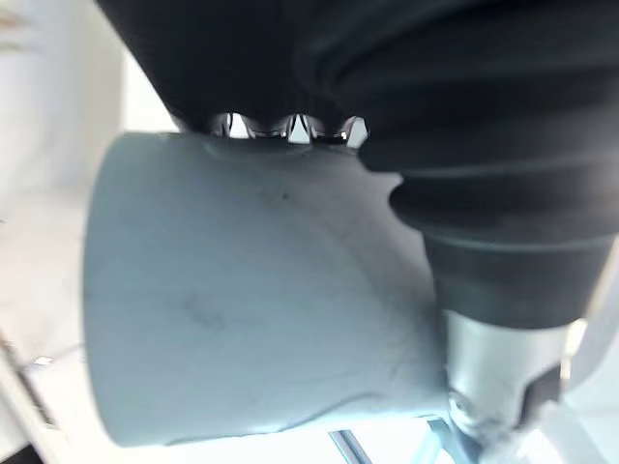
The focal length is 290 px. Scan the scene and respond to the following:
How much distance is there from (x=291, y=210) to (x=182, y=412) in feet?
0.187

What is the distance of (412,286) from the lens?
0.269ft

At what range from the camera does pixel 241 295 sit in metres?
0.071

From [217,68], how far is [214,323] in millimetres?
59

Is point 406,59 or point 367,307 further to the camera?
point 367,307

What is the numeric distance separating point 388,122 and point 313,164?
0.033 meters

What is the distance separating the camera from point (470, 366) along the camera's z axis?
2.88 inches

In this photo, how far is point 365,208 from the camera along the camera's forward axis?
82 mm

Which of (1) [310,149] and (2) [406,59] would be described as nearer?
(2) [406,59]

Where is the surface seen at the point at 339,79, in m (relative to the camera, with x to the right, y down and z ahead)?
(0.004, -0.030, 0.056)

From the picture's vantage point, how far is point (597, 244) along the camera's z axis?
5.3 centimetres

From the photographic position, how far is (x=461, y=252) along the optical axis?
6.0cm

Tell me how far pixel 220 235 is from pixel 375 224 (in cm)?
4.2

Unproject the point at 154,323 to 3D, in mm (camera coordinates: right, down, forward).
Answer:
(-38, 20, 69)

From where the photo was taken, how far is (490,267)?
0.059 meters

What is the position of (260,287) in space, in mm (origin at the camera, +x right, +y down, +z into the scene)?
(-14, 12, 72)

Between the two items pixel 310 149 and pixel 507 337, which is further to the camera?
pixel 310 149

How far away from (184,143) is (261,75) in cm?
3.0

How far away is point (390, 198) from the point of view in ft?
0.209

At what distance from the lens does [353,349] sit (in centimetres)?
7.7

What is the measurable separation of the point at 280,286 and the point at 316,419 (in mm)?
37
